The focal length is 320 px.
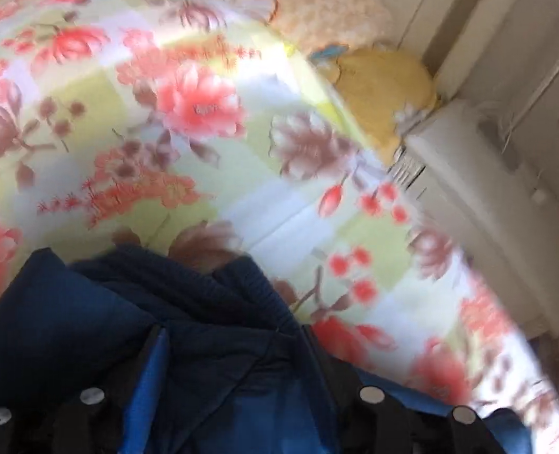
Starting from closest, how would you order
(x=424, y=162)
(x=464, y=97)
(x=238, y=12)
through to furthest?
(x=238, y=12) < (x=424, y=162) < (x=464, y=97)

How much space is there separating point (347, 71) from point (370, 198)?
1.694 feet

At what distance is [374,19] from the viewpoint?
0.68 metres

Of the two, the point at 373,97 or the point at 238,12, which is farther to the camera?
the point at 373,97

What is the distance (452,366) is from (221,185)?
206 millimetres

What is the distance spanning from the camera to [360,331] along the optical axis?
19.0cm

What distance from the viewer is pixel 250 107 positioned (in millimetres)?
241

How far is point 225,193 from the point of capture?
20.7cm

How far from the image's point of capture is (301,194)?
22.5 cm

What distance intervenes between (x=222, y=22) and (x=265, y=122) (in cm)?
10.4

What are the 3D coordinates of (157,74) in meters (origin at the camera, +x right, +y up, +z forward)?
(-0.085, 0.113, 0.207)

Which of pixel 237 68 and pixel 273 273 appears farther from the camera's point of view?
pixel 237 68

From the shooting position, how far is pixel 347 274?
0.20 metres

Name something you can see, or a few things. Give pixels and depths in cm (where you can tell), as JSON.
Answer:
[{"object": "white nightstand", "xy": [485, 183], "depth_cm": 57.1}, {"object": "bedspread", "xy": [75, 118]}]

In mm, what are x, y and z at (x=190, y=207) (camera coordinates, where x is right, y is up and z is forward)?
(-54, 13, 195)

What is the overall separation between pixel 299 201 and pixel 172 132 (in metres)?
0.10

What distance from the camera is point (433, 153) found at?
1.805 feet

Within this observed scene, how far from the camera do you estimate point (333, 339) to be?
18.3 cm
